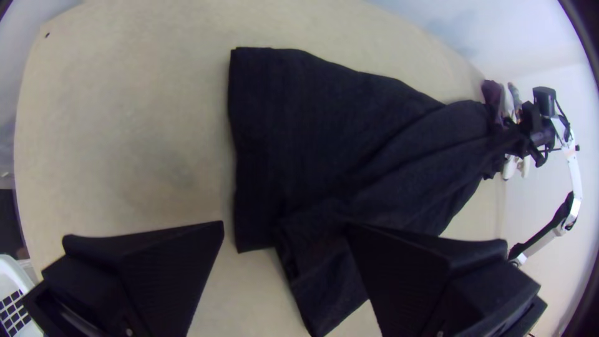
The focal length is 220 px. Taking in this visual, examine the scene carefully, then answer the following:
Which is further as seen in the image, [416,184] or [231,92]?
[416,184]

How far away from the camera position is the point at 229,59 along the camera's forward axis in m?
0.142

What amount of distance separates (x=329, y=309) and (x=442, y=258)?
144mm

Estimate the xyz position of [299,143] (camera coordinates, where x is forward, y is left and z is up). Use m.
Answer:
(0.145, -0.010, 0.020)

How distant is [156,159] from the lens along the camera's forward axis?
121mm

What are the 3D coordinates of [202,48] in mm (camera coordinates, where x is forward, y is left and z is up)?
(134, 62, 93)

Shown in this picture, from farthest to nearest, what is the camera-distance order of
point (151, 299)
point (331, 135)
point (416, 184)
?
point (416, 184) → point (331, 135) → point (151, 299)

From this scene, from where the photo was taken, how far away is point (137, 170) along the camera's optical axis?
11.5 centimetres

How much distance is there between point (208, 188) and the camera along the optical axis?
132 mm

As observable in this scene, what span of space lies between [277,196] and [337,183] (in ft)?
0.152

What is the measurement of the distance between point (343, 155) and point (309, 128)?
0.034 meters

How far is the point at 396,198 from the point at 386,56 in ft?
0.565

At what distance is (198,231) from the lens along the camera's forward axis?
0.080 m

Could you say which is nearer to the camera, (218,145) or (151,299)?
(151,299)

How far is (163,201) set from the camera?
0.121m

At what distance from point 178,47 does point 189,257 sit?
0.144 metres

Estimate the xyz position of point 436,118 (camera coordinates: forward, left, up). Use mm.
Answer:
(220, -195, 70)

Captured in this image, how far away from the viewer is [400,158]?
0.180 m

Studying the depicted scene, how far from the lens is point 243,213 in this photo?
0.136 metres

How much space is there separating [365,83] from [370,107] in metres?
0.025

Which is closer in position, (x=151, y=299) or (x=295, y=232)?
(x=151, y=299)

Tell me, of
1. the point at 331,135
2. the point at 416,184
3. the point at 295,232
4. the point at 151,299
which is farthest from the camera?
the point at 416,184

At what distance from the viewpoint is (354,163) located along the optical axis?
162 millimetres
